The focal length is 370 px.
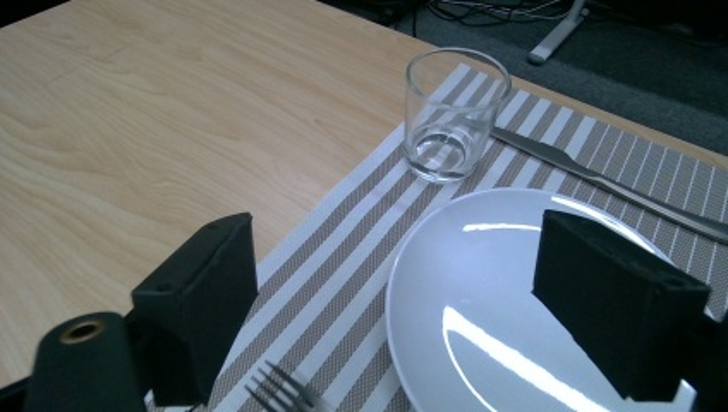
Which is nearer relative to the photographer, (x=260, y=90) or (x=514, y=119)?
(x=514, y=119)

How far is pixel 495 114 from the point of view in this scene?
10.40 inches

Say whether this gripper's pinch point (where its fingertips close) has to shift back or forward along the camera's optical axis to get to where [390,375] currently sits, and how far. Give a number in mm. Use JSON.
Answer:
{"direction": "forward", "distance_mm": 116}

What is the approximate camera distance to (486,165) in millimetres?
327

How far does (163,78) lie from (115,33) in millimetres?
127

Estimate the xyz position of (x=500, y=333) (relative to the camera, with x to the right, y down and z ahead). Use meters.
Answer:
(0.089, 0.083, 0.240)

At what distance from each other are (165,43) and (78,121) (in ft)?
0.465

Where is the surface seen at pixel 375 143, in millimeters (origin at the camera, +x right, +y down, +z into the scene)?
(11, -57, 345)

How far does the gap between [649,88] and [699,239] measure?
4.999 ft

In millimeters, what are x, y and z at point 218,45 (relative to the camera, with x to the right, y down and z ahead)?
(-171, -190, 439)

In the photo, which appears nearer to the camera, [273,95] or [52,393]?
[52,393]

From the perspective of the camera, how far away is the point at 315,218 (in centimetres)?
29.6

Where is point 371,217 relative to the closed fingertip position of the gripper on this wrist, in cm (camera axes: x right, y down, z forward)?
(-0.2, 0.3, 18.4)

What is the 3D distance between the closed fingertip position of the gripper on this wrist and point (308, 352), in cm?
15.8

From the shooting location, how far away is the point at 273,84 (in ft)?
1.296

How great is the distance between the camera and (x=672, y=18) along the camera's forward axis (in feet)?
5.456

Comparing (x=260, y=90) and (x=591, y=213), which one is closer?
(x=591, y=213)

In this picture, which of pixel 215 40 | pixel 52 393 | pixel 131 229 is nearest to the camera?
pixel 52 393

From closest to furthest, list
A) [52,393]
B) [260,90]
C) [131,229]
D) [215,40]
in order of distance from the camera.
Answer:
1. [52,393]
2. [131,229]
3. [260,90]
4. [215,40]

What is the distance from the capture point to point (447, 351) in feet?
0.765

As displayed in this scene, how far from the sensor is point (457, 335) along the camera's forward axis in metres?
0.239

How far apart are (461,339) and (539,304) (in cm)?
6.1

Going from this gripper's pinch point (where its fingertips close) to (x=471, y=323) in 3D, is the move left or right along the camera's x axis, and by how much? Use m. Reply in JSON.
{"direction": "right", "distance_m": 0.062}

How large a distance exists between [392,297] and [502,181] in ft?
0.491

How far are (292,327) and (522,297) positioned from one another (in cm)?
15.7

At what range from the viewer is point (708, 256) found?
27.5 cm

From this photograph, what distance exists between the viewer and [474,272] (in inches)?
10.45
